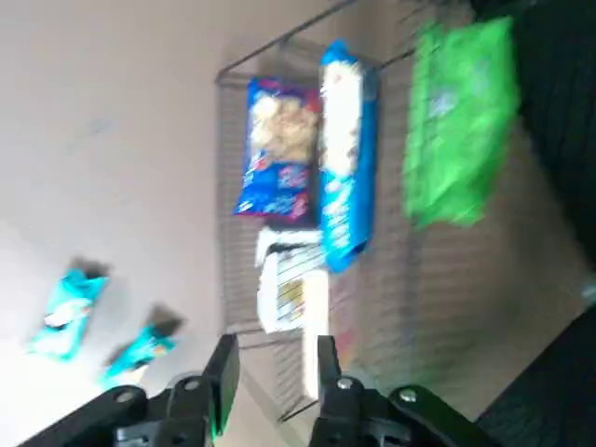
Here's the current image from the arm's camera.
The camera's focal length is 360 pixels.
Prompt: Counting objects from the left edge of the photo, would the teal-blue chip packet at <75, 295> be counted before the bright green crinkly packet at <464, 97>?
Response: Yes

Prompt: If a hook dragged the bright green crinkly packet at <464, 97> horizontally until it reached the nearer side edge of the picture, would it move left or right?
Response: Right

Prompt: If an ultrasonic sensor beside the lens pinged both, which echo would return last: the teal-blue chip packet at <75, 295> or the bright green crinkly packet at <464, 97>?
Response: The teal-blue chip packet

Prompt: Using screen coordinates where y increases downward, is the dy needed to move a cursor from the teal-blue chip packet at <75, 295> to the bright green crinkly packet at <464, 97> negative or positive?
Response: Negative

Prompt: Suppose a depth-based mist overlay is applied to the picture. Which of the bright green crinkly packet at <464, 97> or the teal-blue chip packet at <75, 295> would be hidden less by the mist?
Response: The bright green crinkly packet

